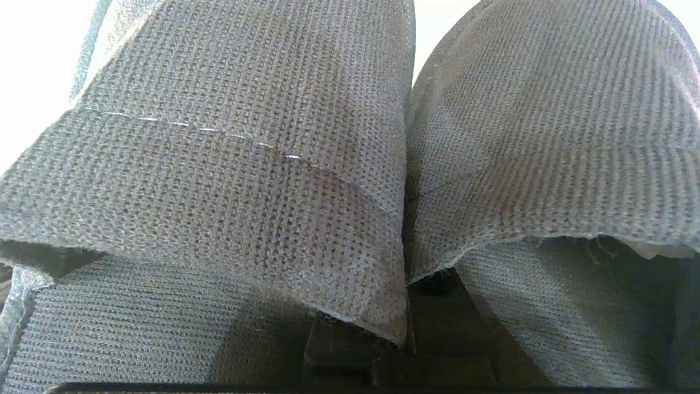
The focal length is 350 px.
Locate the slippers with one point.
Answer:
(257, 180)

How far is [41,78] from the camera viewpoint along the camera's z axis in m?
0.391

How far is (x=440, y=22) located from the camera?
0.360 metres
